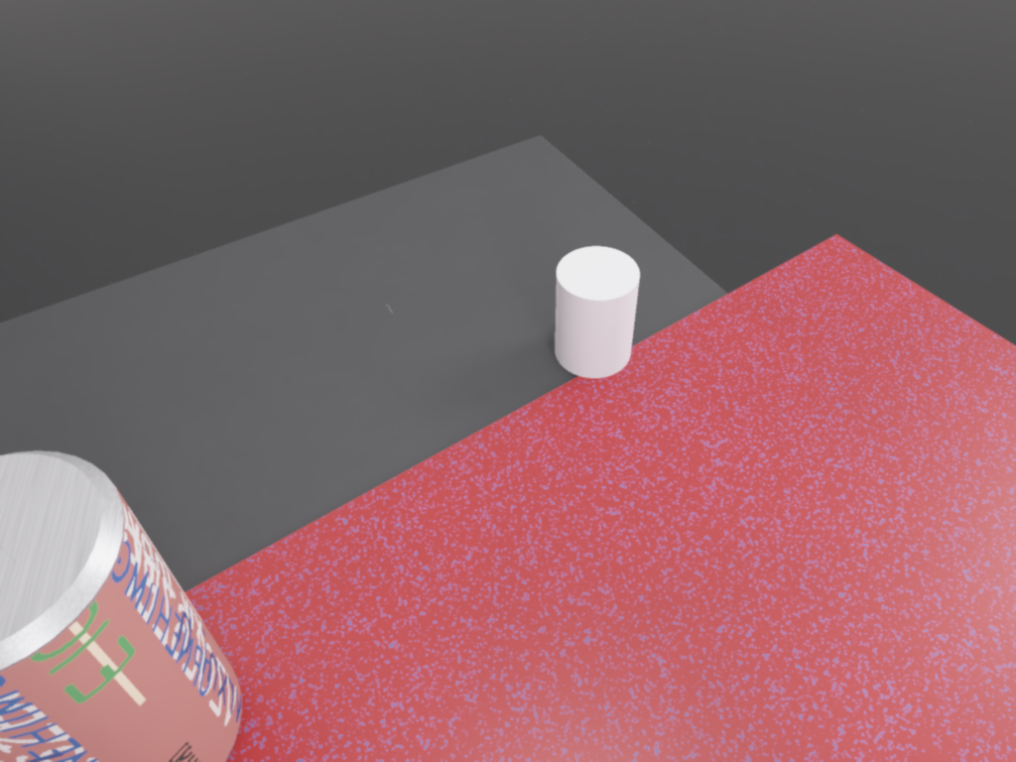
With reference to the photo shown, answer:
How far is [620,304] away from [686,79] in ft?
7.69

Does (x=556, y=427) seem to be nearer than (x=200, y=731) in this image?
No

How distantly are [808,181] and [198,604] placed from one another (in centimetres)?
209.3

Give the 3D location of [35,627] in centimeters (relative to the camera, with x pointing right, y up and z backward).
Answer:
(-10.7, -5.6, -18.9)

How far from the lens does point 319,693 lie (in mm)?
300

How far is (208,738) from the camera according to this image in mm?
266

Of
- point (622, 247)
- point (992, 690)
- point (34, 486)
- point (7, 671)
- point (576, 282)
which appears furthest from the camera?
point (622, 247)

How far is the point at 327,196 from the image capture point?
2.13m

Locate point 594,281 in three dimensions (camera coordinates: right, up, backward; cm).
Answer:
(3.9, 4.5, -37.2)

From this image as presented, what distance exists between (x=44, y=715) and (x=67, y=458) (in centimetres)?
6.4

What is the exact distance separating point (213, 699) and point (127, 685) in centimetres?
5.2

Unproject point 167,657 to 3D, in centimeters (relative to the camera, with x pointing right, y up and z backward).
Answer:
(-9.6, -7.8, -23.3)

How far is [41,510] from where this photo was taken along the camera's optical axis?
0.21 metres

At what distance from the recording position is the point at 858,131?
2.27m

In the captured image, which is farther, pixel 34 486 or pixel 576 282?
pixel 576 282

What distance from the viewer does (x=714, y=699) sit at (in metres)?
0.29

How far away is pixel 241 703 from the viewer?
294mm

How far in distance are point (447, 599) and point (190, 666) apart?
4.10 inches

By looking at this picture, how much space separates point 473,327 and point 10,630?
0.27 m

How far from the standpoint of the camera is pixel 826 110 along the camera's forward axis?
235.1 centimetres

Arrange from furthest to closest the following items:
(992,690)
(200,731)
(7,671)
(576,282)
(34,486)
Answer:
1. (576,282)
2. (992,690)
3. (200,731)
4. (34,486)
5. (7,671)

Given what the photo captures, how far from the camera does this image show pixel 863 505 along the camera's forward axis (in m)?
0.35

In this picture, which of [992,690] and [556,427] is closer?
[992,690]
